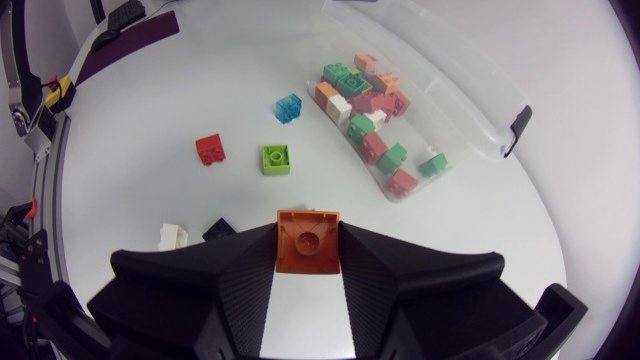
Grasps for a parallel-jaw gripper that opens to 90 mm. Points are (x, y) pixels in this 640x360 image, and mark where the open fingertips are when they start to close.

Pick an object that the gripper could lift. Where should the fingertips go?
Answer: [[254, 165], [297, 162]]

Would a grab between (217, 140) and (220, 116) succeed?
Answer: No

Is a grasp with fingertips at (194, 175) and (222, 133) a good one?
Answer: Yes

